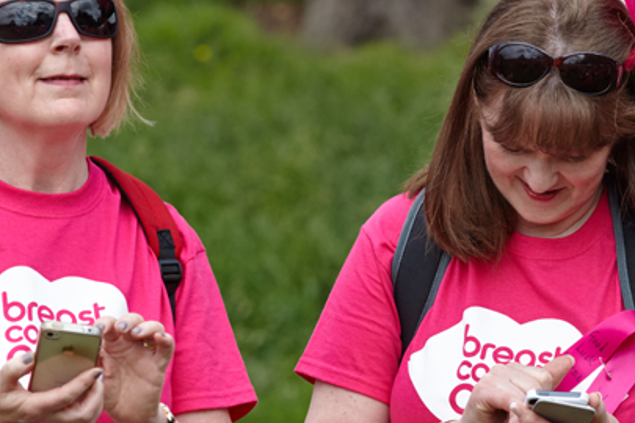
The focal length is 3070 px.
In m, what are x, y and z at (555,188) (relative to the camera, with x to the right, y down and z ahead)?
(0.35, -0.03, 4.46)

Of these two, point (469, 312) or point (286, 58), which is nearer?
point (469, 312)

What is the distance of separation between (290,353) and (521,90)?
1560 cm

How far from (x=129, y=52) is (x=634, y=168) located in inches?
33.8

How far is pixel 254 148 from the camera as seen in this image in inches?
928

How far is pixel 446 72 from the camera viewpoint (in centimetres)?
2467

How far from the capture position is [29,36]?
4.54 metres

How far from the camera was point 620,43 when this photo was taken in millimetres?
4511

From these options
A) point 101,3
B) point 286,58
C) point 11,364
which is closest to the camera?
point 11,364

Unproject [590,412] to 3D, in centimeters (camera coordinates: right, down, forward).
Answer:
(35, 26, 396)

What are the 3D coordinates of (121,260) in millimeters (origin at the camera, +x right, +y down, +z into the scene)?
(-293, 74, 4594)

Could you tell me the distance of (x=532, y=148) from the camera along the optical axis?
173 inches

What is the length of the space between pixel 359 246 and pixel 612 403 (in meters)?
0.59

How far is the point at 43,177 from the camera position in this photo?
4621 mm

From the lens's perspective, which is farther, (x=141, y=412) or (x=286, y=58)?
(x=286, y=58)

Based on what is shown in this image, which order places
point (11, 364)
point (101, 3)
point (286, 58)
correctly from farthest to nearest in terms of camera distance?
point (286, 58)
point (101, 3)
point (11, 364)

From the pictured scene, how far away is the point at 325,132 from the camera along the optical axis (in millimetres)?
23736

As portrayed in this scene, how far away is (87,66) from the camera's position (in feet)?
15.2

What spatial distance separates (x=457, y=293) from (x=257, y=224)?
17025 millimetres

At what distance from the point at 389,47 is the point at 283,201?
436 centimetres

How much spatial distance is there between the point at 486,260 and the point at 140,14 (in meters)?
23.3

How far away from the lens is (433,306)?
15.0 feet

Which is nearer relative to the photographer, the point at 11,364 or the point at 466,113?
the point at 11,364
